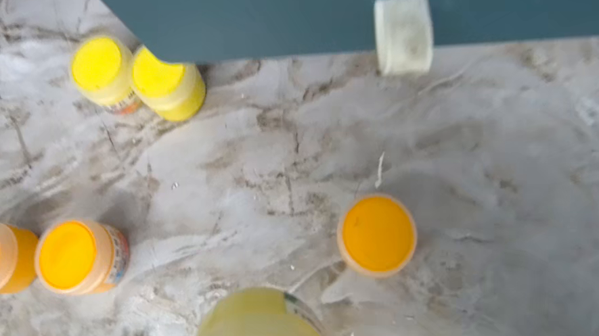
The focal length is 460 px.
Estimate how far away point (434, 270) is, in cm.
21.9
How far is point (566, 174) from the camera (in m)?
0.220
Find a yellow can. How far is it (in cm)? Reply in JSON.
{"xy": [169, 86], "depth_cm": 23.3}
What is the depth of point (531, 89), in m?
0.234
